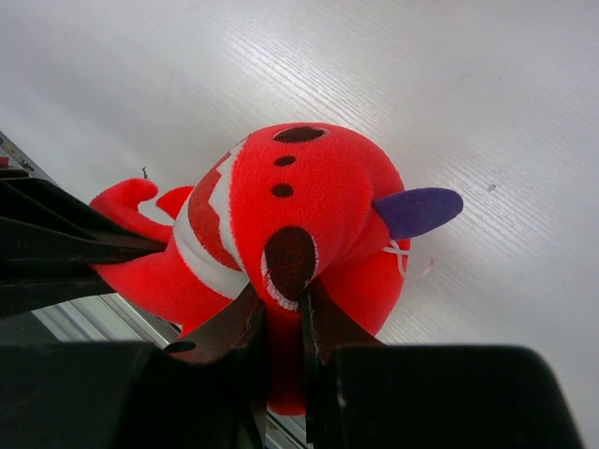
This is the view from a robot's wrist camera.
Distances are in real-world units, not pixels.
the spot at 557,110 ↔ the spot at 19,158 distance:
48 centimetres.
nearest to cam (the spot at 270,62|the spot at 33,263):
The spot at 33,263.
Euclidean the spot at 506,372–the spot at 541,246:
27 centimetres.
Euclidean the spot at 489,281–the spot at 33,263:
28 centimetres.
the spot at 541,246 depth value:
26 centimetres.
